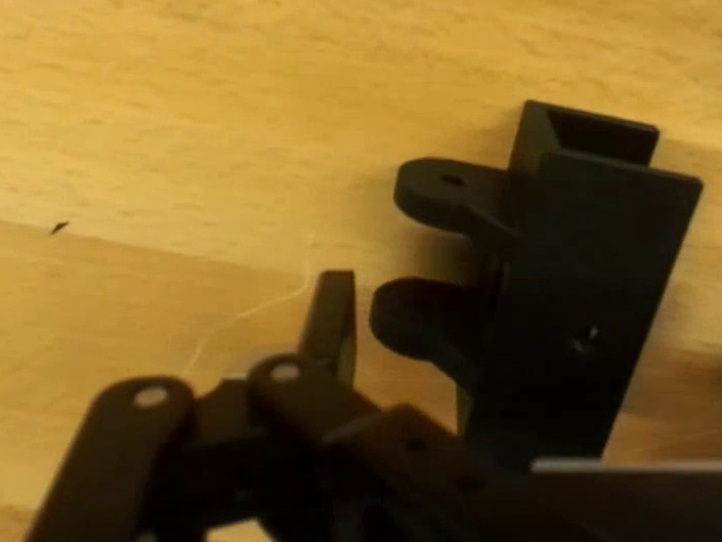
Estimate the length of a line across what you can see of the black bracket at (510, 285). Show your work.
Real span ≈ 7.4 cm
Opposite edges: (460, 422), (575, 111)
Span in the image = √((575 − 460)² + (422 − 111)²) = 332 px
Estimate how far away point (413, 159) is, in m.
0.172
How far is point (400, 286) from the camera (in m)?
0.182
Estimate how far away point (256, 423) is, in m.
0.110
